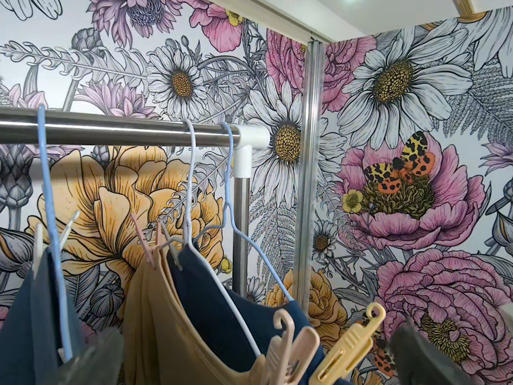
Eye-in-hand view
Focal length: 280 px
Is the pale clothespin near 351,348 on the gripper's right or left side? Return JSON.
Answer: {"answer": "right"}
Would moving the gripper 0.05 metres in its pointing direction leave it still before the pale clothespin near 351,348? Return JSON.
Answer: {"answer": true}
